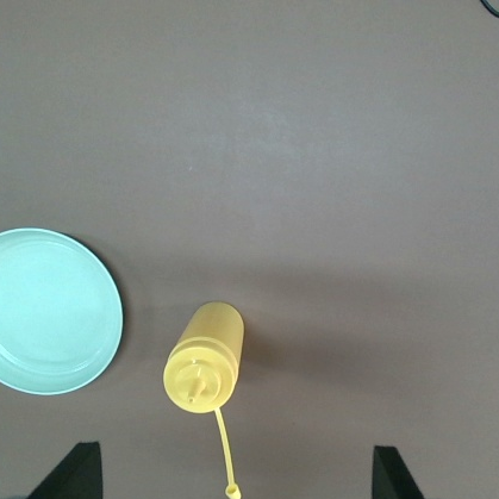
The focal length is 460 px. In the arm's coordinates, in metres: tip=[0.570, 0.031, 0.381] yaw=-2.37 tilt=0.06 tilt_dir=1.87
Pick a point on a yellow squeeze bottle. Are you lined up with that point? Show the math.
Yellow squeeze bottle: pixel (201, 369)
Spot straight below the gripper: (267, 284)
Gap right in the picture ≈ -0.052 m
Gap up in the picture ≈ -0.045 m
Picture right, in the arm's axes = (cos(yaw), sin(yaw)) = (cos(-2.37), sin(-2.37)) = (-0.717, -0.697)
Picture up, in the arm's axes = (-sin(yaw), cos(yaw)) = (0.697, -0.717)
Move = gap right * picture right + gap up * picture up = -0.052 * (-0.717, -0.697) + (-0.045) * (0.697, -0.717) = (0.006, 0.069) m
Goal = tip + move = (0.570, 0.031) + (0.006, 0.069) = (0.576, 0.100) m
Distance to move = sqrt(0.006^2 + 0.069^2) = 0.069 m
Lined up (within 0.02 m)? 0.069 >= 0.02, so no
